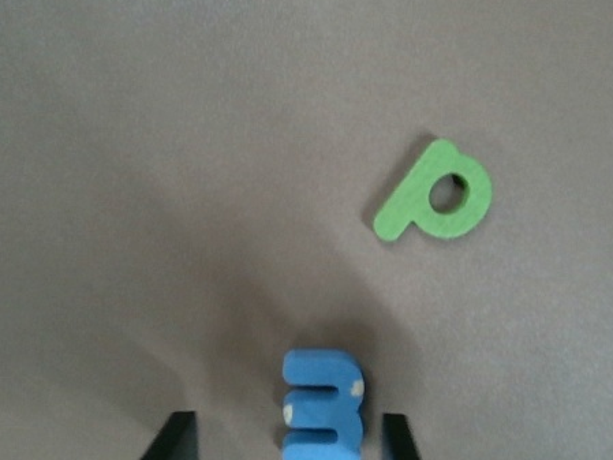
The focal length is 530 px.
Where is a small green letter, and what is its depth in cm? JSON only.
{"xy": [408, 205], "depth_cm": 14.7}
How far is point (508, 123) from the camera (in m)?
0.150
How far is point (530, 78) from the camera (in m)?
0.148
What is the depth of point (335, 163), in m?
0.151
